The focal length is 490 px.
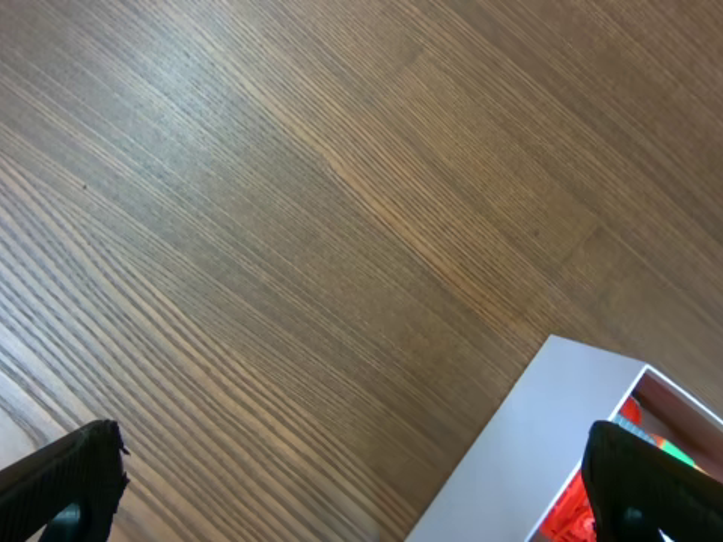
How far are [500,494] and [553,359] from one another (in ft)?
0.300

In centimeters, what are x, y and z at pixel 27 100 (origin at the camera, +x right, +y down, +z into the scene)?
(-19.5, -10.0, 28.1)

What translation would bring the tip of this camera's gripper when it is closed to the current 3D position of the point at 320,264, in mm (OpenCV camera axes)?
(-24, -38, 209)

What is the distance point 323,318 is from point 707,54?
32.0 centimetres

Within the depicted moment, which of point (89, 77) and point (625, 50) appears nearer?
point (89, 77)

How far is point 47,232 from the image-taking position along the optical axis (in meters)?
0.284

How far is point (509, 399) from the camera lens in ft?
1.039

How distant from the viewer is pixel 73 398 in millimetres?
287

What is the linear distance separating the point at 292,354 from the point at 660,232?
0.262m

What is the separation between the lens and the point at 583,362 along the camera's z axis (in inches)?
11.02

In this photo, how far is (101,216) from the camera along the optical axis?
0.287 metres

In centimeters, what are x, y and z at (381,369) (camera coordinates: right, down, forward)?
(1.3, 6.3, 31.0)

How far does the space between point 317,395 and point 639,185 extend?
0.257 metres

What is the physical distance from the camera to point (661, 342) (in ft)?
1.104

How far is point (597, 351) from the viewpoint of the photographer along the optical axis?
0.277 m

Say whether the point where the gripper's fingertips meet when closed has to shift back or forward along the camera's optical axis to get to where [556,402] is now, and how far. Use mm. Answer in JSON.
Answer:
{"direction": "forward", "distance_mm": 180}

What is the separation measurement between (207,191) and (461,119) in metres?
0.167

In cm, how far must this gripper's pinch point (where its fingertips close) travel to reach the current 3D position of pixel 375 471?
23.6

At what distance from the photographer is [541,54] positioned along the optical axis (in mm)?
322

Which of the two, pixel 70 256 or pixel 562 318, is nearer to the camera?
pixel 70 256

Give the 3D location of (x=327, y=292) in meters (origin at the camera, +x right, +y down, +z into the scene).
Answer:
(-0.021, 0.014, 0.305)

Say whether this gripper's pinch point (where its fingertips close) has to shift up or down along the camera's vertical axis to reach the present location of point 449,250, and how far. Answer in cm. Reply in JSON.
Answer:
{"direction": "up", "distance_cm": 4.7}

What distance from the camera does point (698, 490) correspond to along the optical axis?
0.218 feet

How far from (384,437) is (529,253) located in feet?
0.498
